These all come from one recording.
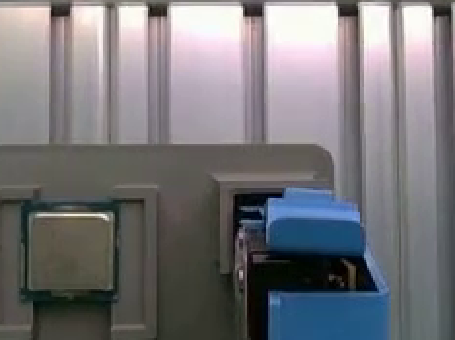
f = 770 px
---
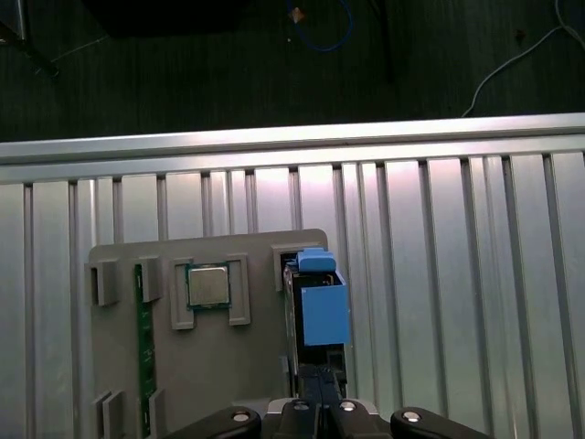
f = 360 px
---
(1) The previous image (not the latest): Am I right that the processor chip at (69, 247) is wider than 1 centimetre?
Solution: Yep.
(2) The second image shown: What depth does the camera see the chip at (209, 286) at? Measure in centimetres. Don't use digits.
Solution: Thirty centimetres.
